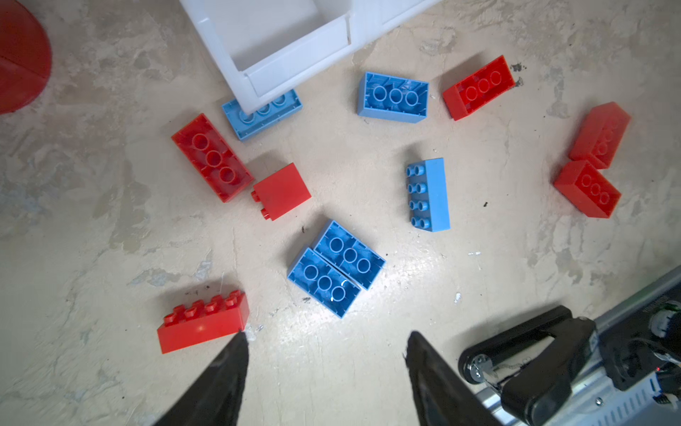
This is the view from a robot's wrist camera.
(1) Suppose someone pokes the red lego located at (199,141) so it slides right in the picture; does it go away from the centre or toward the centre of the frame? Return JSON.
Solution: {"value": "toward the centre"}
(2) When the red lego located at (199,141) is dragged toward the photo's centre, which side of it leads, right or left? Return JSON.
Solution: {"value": "right"}
